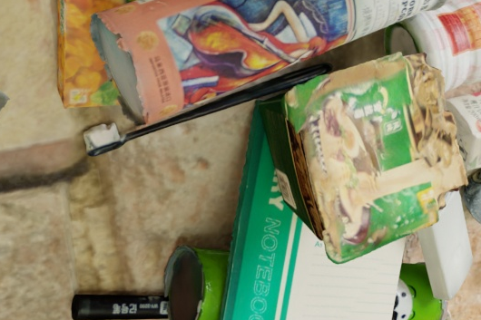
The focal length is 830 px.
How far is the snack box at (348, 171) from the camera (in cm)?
56.9
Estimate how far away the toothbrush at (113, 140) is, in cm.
57.7
